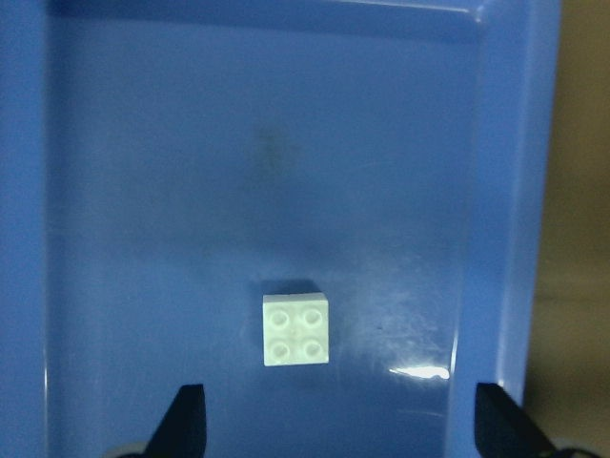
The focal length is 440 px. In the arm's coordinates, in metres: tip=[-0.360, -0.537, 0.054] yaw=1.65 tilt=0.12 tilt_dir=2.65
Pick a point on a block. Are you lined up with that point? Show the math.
Block: pixel (295, 319)
Going straight down, the gripper lands at: (326, 344)
Error right in the picture ≈ -0.015 m
Error up in the picture ≈ 0.014 m
Picture right, in the arm's axes = (cos(yaw), sin(yaw)) = (cos(1.65), sin(1.65)) = (-0.079, 0.997)
Picture up, in the arm's axes = (-sin(yaw), cos(yaw)) = (-0.997, -0.079)
Move = error right × picture right + error up × picture up = -0.015 × (-0.079, 0.997) + 0.014 × (-0.997, -0.079) = (-0.013, -0.016) m
Goal = tip + move = (-0.360, -0.537) + (-0.013, -0.016) = (-0.373, -0.553) m
Length of the move = √((-0.013)² + (-0.016)²) = 0.021 m
Lined up (within 0.02 m)? 0.021 ≥ 0.02, so no
